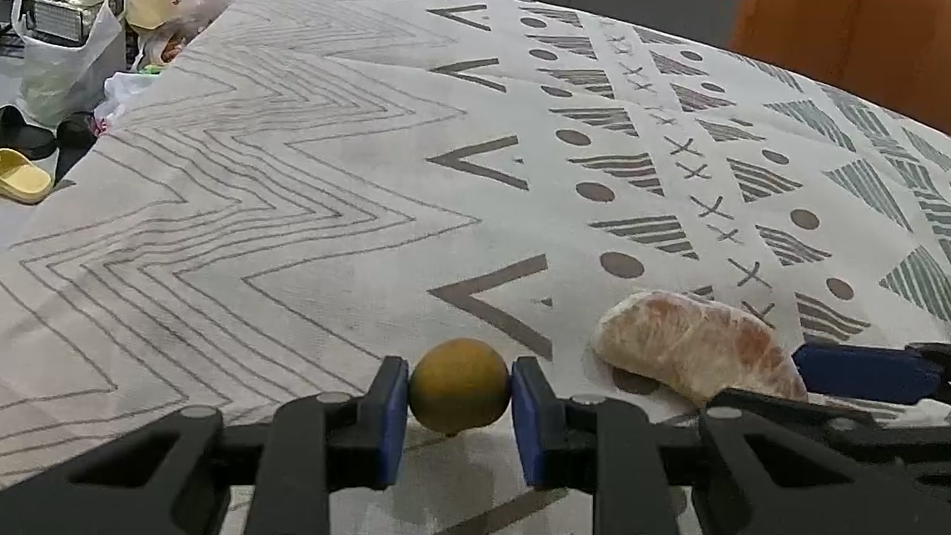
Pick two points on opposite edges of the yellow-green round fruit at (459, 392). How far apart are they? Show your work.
Physical span ~ 2.2 cm
Edges: (459, 338), (459, 431)
Apparent span = 431 - 338 = 93 px
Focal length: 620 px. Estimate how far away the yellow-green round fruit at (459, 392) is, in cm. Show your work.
Distance = focal length * physical span / apparent span = 620 * 2.2 / 93 = 14.7 cm
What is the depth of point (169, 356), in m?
0.17
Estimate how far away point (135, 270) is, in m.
0.19
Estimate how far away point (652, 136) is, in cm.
32.3
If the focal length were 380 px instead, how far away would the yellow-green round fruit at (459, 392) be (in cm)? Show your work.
Distance = focal length * physical span / apparent span = 380 * 2.2 / 93 = 9.0 cm
